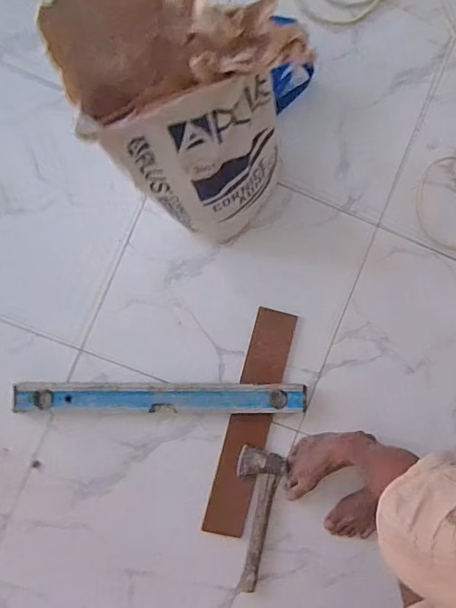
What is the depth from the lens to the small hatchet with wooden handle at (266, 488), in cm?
100.5
